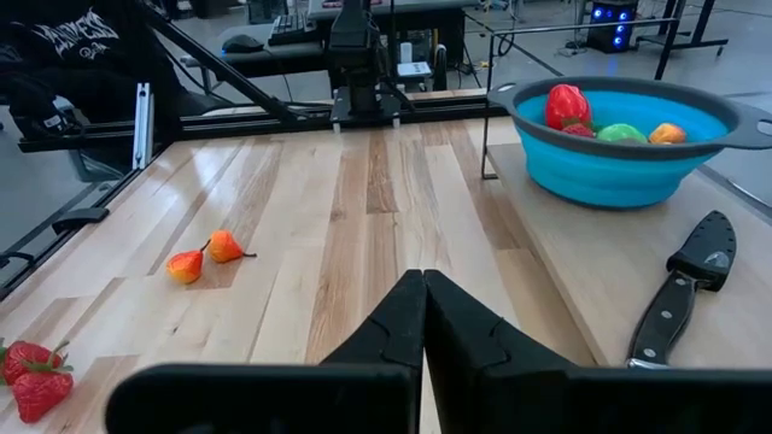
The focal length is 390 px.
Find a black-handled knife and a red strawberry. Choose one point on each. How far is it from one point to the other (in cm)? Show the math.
Black-handled knife: pixel (701, 263), depth ≈ 28.1 cm
Red strawberry: pixel (41, 389), depth ≈ 27.9 cm
Offset across the image ≈ 48.2 cm
Depth offset = 28.1 - 27.9 = 0.2 cm
Total distance = √(offset across the image² + depth offset²) = √(48.2² + 0.2²) = 48.2 cm
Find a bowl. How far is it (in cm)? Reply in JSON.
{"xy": [601, 174], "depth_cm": 32.7}
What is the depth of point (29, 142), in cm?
71.5
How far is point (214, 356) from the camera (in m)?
0.32
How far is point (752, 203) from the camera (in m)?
0.35
